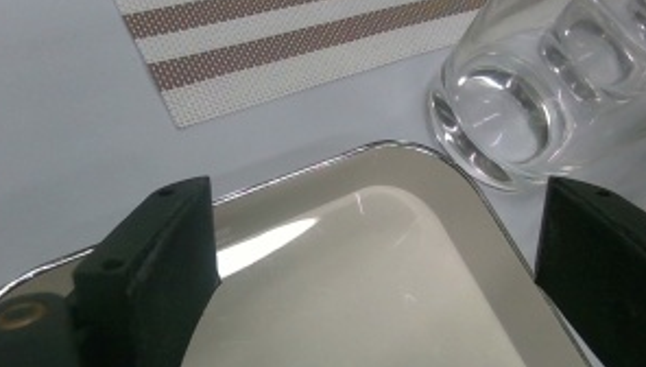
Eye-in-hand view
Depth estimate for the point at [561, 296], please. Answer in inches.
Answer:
3.6 inches
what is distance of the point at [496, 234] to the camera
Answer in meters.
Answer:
0.151 meters
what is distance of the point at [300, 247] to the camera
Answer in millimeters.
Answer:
151 millimeters
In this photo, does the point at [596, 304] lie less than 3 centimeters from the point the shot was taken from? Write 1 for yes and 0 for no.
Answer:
0
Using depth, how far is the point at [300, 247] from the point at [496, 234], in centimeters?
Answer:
6.3 centimeters
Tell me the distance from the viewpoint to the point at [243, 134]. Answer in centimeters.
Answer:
16.2 centimeters
